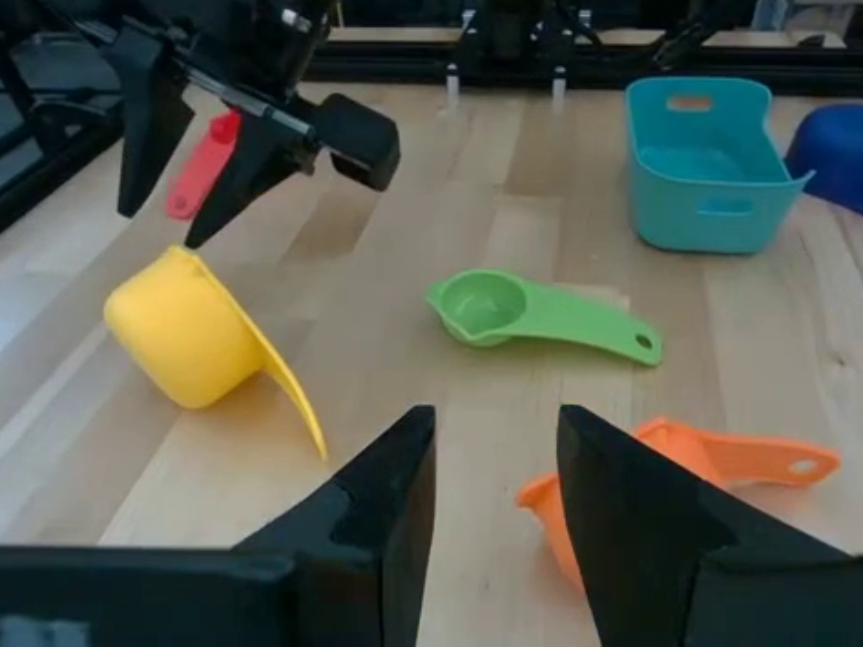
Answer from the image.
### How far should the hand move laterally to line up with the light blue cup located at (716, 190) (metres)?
0.158 metres right, approximately.

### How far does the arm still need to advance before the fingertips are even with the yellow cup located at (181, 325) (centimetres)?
About 16.6 centimetres.

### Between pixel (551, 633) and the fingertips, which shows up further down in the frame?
Pixel (551, 633) is further down in the frame.

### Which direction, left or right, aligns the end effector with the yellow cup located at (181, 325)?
My answer: left.

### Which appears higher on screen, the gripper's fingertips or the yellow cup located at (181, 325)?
The yellow cup located at (181, 325) is higher in the picture.

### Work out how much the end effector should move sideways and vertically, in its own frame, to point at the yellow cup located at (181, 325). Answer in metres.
Move the gripper 0.133 metres left and 0.040 metres down.

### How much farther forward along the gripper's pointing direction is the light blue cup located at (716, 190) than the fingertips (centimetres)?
Approximately 27.0 centimetres.

